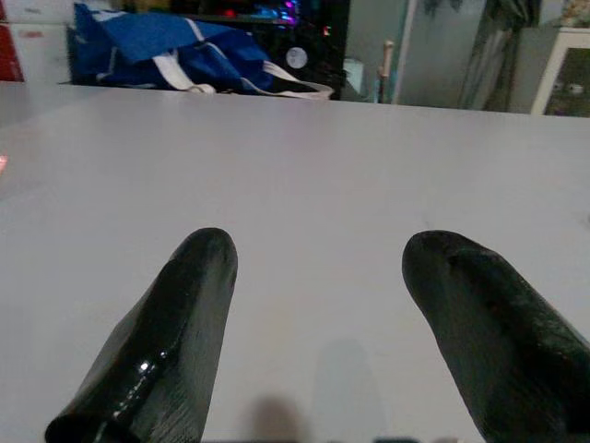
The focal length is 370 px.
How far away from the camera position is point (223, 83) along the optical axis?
2.549 feet

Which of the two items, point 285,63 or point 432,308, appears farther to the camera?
point 285,63

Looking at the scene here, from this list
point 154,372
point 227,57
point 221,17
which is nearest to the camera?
point 154,372

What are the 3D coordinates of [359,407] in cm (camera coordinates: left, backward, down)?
(-2.4, -13.9, 7.1)

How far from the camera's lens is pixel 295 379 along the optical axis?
149mm

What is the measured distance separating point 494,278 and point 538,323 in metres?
0.011

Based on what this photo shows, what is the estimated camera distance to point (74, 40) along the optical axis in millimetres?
769

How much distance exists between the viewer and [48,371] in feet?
0.474

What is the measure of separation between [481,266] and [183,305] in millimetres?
58

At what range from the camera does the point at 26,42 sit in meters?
0.682

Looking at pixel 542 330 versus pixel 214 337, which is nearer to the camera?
pixel 542 330

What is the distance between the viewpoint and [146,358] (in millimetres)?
57

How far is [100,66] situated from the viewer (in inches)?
29.90

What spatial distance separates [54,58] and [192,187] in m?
0.666

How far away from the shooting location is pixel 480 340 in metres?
0.071

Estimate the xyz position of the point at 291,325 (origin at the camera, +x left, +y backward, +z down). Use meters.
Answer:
(0.002, -0.174, 0.050)

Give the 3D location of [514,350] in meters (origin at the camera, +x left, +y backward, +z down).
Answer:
(-0.036, -0.062, 0.022)

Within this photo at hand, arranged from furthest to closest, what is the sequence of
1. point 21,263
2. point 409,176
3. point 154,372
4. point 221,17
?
point 221,17 → point 409,176 → point 21,263 → point 154,372

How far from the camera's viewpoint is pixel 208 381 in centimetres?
7.8

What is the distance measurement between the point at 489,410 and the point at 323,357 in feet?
0.308

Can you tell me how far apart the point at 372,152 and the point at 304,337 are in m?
0.286

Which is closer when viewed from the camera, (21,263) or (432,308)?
(432,308)

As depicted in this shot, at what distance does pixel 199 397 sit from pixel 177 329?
0.019 metres
